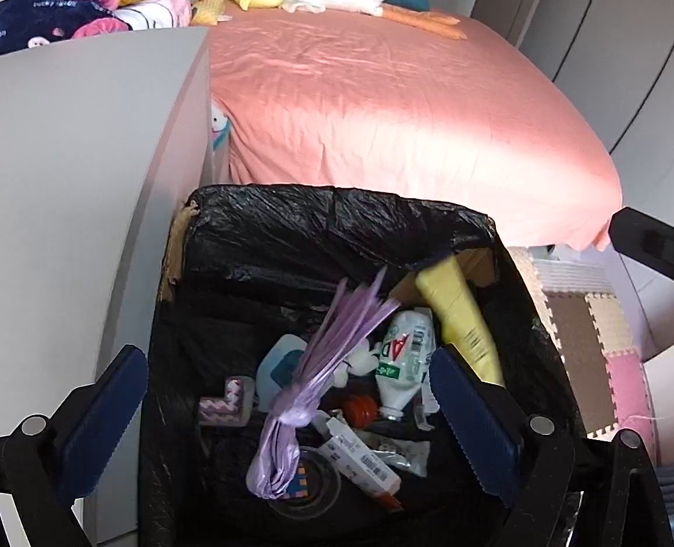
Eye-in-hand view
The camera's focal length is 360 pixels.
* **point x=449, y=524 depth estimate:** 35.3 centimetres
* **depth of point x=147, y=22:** 54.9 centimetres
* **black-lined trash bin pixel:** x=336, y=221
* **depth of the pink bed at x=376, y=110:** 81.0 centimetres
